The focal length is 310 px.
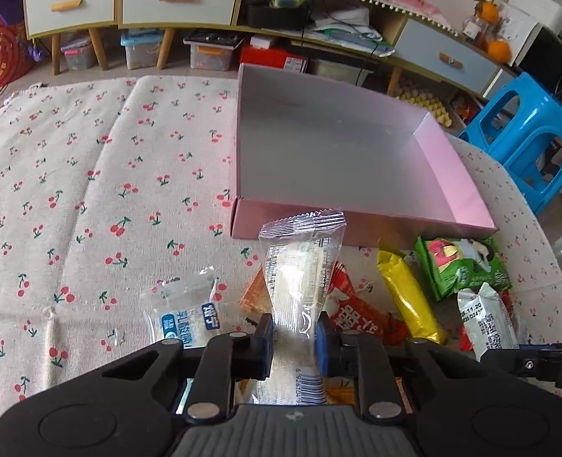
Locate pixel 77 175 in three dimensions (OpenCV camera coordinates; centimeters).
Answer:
(-18.1, -5.0, 23.0)

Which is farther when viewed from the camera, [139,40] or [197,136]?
[139,40]

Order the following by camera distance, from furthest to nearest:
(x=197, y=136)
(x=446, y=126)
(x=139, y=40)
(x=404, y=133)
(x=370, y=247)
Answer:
(x=446, y=126)
(x=139, y=40)
(x=404, y=133)
(x=197, y=136)
(x=370, y=247)

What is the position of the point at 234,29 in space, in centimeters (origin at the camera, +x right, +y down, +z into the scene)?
(-15.6, -64.4, 83.7)

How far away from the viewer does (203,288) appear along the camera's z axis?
185mm

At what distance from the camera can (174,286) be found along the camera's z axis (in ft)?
0.603

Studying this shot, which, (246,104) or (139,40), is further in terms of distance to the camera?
(139,40)

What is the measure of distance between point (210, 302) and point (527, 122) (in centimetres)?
102.8

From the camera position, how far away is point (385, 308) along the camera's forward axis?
0.738 ft

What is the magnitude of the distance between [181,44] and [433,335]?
116.2 centimetres

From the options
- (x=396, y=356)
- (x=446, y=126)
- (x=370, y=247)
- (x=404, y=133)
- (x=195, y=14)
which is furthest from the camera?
(x=446, y=126)

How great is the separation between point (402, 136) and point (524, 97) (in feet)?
2.586

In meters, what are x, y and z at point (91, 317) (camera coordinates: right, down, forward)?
(-0.125, 0.056, 0.169)

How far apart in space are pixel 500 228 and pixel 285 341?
1.156 ft

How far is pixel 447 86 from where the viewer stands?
1.281 m

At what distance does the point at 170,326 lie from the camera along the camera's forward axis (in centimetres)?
16.4

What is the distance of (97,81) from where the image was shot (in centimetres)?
31.4

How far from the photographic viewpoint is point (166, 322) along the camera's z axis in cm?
16.6

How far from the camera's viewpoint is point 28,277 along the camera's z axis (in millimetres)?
170

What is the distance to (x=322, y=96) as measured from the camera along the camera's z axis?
0.341 m

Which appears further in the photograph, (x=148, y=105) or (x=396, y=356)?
(x=148, y=105)

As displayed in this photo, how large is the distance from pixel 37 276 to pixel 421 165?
41.2 centimetres

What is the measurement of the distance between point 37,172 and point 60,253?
0.338 feet
